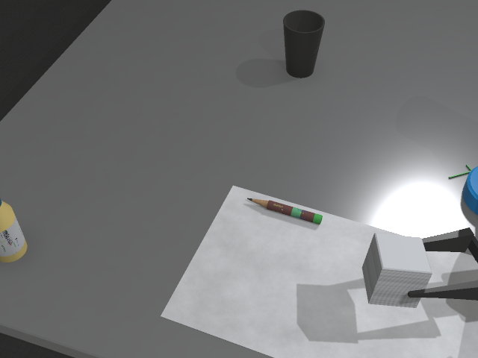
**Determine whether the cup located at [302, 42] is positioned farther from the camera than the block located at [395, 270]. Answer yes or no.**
yes

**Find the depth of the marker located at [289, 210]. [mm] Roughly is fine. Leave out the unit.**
933

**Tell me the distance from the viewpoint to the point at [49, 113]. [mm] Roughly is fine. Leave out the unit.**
1111

